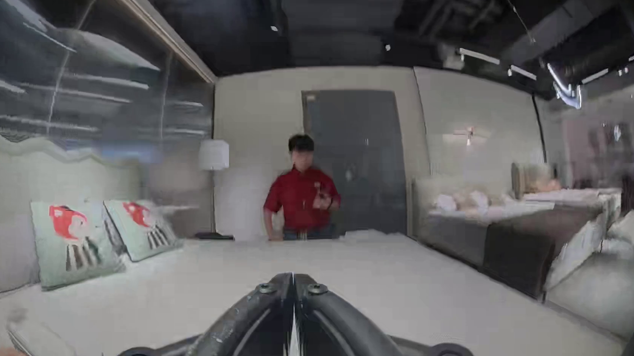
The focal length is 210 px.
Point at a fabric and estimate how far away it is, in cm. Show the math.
Position in the image: (294, 192)
Edge pixels: (280, 175), (327, 223)
Size in pixels = √((327 − 280)² + (223 − 175)²) = 67 px
Physical size ≈ 53.5 cm
Distance from the camera = focal length × physical size / size in pixels = 210 × 53.5 / 67 = 167.7 cm
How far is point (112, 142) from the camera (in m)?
1.22
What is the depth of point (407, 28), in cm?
270.4
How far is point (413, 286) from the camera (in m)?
0.57
